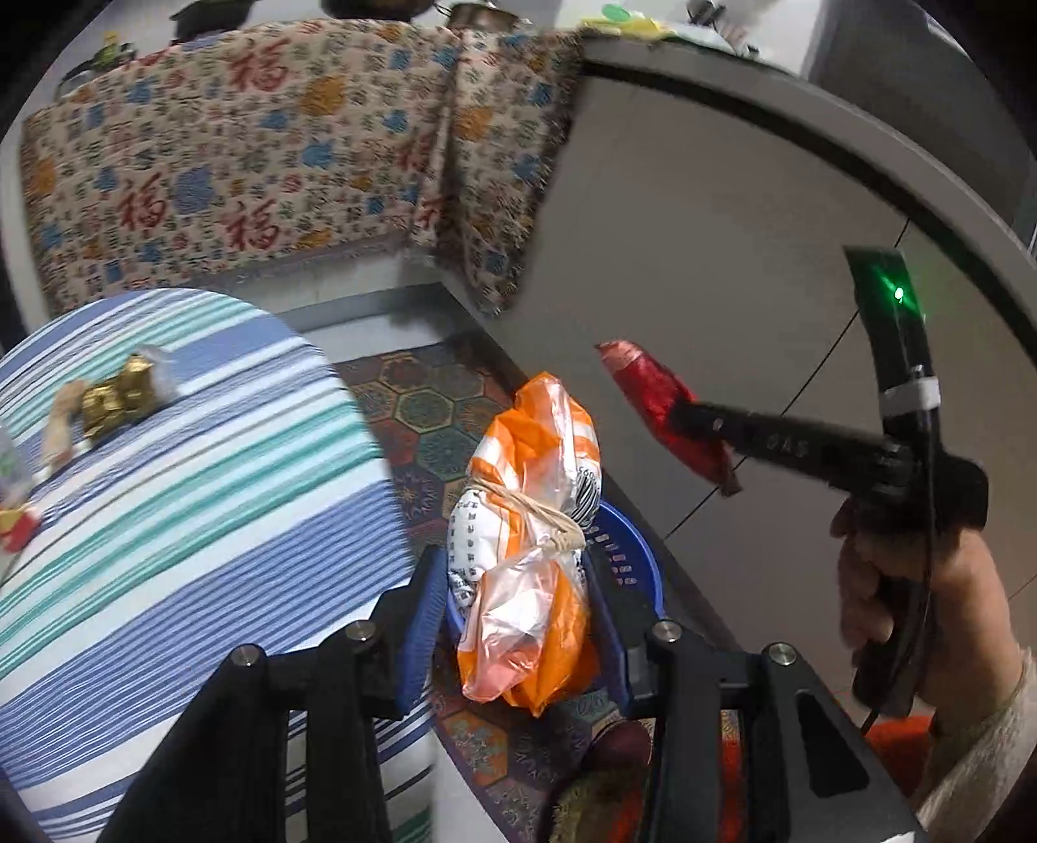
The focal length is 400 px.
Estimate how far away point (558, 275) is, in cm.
66.3
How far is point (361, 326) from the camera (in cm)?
97.6
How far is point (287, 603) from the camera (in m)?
0.144
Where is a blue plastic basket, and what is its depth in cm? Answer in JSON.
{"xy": [621, 531], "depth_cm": 49.0}
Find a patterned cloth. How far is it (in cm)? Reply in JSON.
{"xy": [243, 513], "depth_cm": 16.4}
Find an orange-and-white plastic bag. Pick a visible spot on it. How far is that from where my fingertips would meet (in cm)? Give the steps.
Where the fingertips would meet: at (512, 549), depth: about 13.1 cm
Orange-and-white plastic bag: at (535, 469), depth: about 13.4 cm
Forward = object depth - fingertip depth = 13.4 - 13.1 = 0.3 cm
Right of the fingertips: about 0.8 cm
Down from the fingertips: about -2.7 cm
Distance = sqrt(forward^2 + right^2 + down^2) = sqrt(0.3^2 + 0.8^2 + (-2.7)^2) = 2.8 cm
